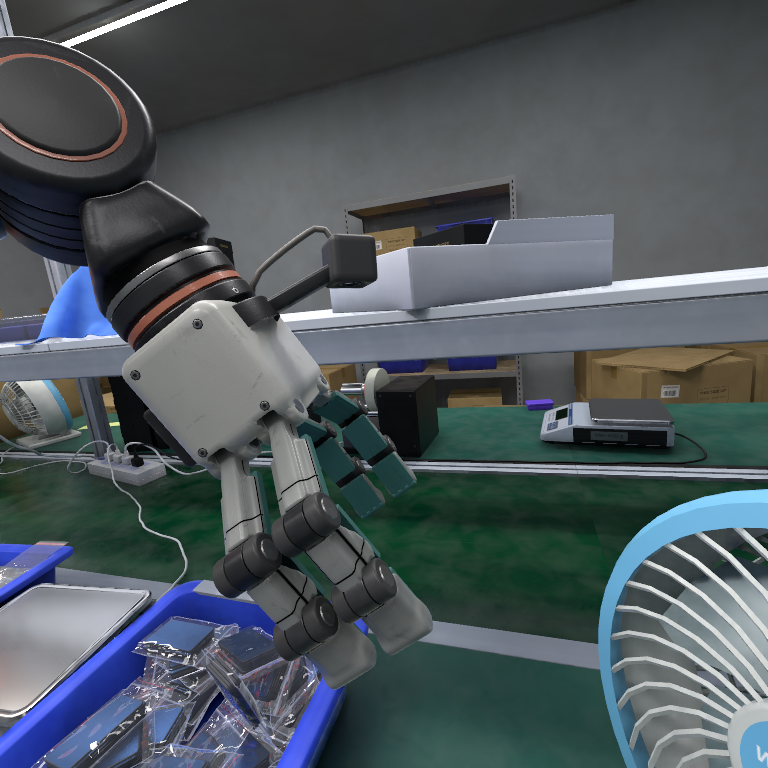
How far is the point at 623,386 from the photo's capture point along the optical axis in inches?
81.88

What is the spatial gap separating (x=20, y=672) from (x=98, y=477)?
78.4 centimetres

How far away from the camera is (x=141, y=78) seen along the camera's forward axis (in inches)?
115.34

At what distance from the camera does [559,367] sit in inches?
128.54

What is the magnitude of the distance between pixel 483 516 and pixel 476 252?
46.2cm

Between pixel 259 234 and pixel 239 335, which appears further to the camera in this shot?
pixel 259 234

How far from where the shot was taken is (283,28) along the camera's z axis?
255.9cm

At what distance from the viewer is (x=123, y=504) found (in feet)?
2.911

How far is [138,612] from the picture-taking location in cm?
45.6

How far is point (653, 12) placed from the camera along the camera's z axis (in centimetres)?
262.5

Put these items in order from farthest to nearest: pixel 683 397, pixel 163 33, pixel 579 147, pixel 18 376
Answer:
pixel 579 147 > pixel 163 33 > pixel 683 397 > pixel 18 376

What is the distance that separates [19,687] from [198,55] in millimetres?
3519

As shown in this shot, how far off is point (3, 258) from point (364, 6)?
340.9cm

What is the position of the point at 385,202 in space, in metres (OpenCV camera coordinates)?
(0.011, -1.277, 2.914)

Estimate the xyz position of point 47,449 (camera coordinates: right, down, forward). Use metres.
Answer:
(-1.092, 0.213, 1.344)

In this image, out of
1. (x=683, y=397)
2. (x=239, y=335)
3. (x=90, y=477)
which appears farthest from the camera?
(x=683, y=397)

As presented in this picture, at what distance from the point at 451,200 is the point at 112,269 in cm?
333.6

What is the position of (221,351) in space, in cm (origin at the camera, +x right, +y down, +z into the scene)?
(-6.6, -1.3, 16.8)

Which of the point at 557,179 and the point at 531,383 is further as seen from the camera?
the point at 531,383

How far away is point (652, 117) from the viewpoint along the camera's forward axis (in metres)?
2.745

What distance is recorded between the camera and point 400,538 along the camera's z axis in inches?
25.93

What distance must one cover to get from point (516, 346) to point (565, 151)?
3.234 metres

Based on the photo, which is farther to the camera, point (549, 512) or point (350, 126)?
point (350, 126)
